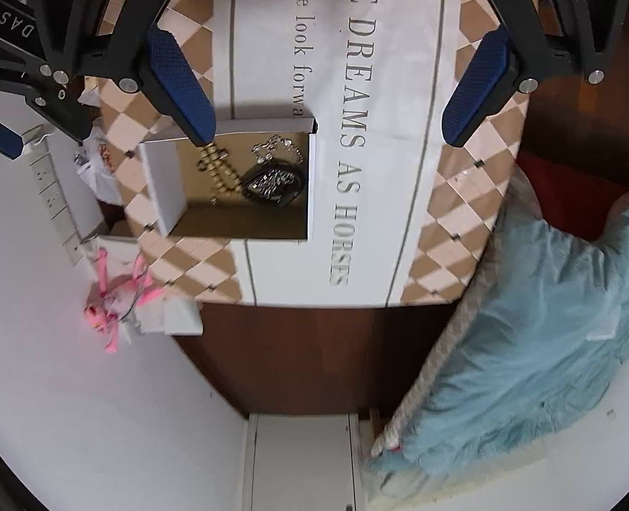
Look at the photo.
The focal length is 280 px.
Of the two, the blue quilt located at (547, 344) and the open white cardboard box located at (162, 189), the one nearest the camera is the open white cardboard box.
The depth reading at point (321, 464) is 1781 millimeters.
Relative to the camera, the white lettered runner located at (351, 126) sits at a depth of 285 millimeters.
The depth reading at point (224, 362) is 1558 millimeters.
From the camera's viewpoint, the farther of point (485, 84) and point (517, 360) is point (517, 360).
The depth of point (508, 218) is 370 millimeters.
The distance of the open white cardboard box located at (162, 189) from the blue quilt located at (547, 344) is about 616 millimeters.
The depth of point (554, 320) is 316 millimeters.
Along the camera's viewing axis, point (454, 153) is 298 millimeters out.
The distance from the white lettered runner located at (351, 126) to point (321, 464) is 2356 millimeters.
